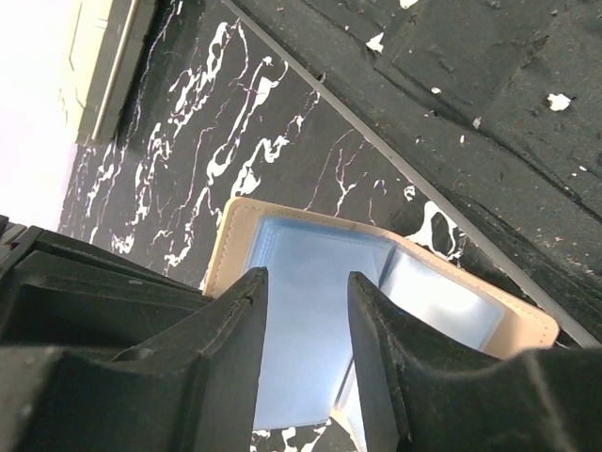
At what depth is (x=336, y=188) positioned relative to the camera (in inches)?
8.68

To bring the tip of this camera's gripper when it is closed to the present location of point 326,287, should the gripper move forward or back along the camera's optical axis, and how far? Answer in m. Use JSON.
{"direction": "forward", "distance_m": 0.026}

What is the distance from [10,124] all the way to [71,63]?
0.239 meters

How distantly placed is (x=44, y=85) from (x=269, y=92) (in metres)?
0.494

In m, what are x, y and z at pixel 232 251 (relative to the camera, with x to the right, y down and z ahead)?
(-0.027, 0.010, 0.161)

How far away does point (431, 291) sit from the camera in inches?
6.55

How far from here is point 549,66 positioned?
14.7cm

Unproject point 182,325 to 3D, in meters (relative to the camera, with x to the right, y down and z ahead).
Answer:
(-0.027, 0.022, 0.092)

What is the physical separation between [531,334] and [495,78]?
100mm

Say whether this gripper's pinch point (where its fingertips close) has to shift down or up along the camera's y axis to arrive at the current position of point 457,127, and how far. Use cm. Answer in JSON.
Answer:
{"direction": "up", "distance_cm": 6.3}

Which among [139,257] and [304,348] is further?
[139,257]

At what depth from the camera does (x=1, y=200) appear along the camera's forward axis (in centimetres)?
67.9

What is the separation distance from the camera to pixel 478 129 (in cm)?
16.8

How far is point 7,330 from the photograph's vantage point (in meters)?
0.121

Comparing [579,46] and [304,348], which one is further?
[304,348]

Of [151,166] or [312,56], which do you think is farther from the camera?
[151,166]

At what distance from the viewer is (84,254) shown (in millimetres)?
152

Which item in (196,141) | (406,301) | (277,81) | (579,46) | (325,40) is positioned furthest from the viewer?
(196,141)

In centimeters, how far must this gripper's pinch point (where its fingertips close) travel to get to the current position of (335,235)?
2.9

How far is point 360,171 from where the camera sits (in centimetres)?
20.9

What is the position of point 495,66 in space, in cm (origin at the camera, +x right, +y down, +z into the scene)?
(7.9, -6.5, 16.2)

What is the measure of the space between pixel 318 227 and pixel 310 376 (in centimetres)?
7.0

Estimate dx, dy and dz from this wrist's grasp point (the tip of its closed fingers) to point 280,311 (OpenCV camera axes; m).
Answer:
(-0.010, 0.017, 0.021)

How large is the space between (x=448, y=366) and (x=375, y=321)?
1.16 inches

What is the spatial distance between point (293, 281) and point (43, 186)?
0.690 metres

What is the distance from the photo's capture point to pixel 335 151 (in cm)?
22.2

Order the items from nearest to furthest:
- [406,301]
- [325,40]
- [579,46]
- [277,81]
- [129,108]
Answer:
[579,46] < [406,301] < [325,40] < [277,81] < [129,108]
